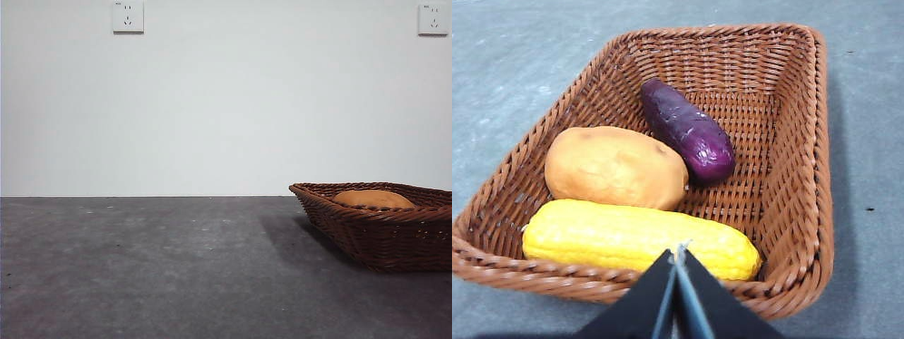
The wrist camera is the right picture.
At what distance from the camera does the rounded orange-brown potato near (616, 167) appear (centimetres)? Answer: Estimated at 23.5 cm.
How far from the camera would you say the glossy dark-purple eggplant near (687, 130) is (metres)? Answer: Somewhere near 0.277 m.
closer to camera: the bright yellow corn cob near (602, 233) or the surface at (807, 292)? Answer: Closer: the surface at (807, 292)
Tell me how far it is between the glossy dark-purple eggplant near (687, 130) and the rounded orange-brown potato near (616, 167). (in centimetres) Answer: approx 6.5 cm
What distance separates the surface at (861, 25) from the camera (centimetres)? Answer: Around 48.8 cm.
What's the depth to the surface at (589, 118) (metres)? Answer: Depth: 0.322 m.
